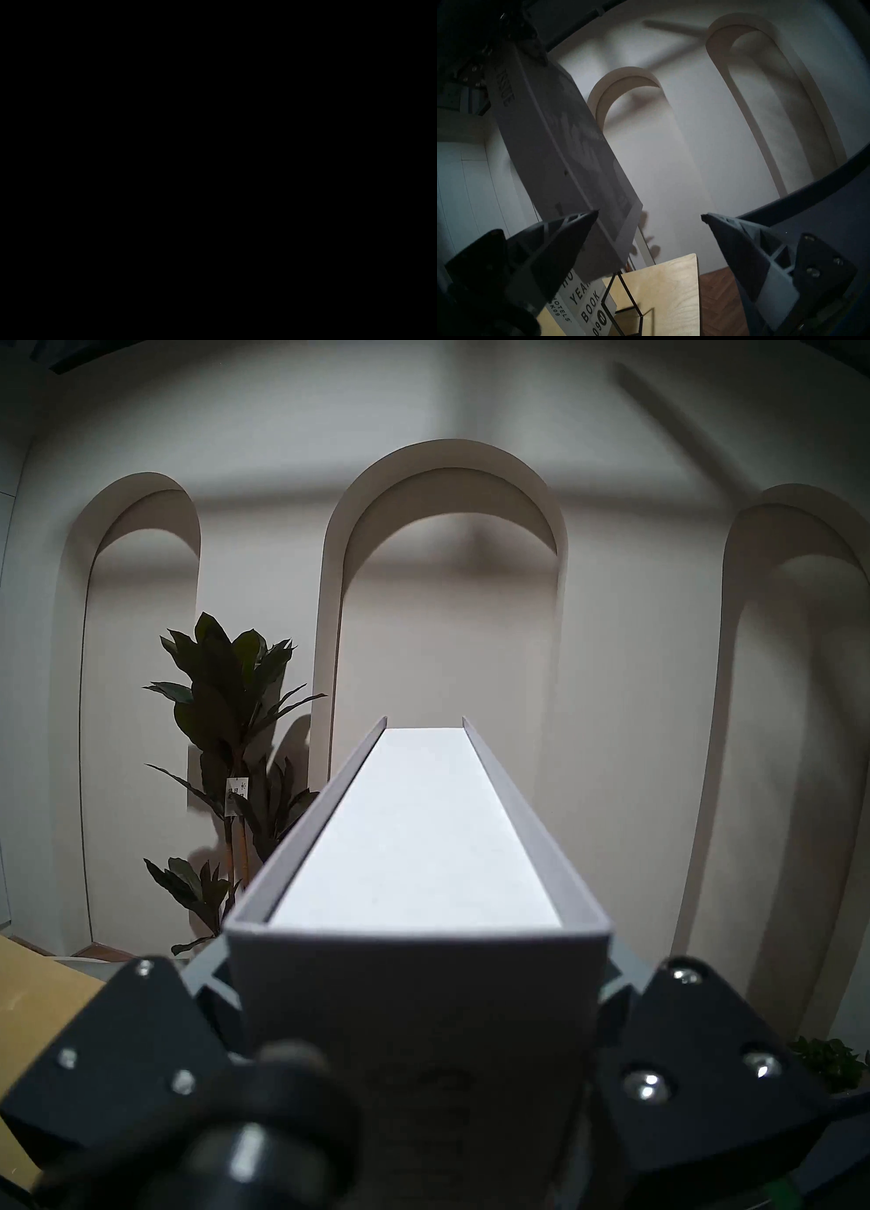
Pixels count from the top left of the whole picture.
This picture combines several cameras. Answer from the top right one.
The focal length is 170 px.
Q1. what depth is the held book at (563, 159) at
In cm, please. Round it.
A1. around 12 cm

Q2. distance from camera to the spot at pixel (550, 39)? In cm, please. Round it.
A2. around 171 cm

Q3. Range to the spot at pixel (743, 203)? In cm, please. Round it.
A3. around 128 cm

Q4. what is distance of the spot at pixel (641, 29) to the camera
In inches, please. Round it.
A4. around 58 in

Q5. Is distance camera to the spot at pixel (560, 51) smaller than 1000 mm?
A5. no

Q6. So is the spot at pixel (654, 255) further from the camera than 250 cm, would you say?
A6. no

